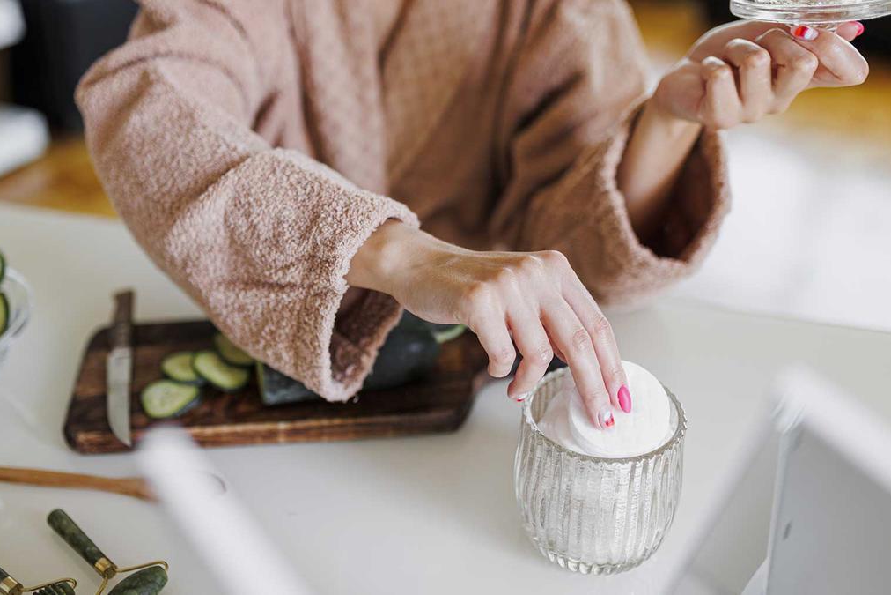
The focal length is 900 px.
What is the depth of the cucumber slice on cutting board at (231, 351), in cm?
74.3
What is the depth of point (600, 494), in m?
0.543
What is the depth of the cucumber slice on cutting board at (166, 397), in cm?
71.0
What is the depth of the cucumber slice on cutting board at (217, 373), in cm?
72.9
